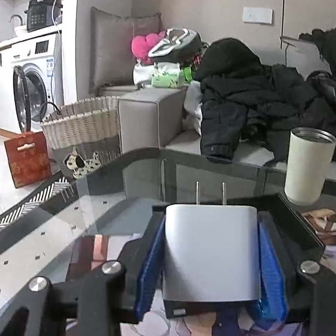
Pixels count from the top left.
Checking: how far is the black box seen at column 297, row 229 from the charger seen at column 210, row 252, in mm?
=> 227
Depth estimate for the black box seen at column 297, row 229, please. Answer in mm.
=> 277
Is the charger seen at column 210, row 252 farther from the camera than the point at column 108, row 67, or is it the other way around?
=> point at column 108, row 67
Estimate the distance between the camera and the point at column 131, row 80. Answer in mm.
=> 1479
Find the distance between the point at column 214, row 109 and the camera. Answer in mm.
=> 965
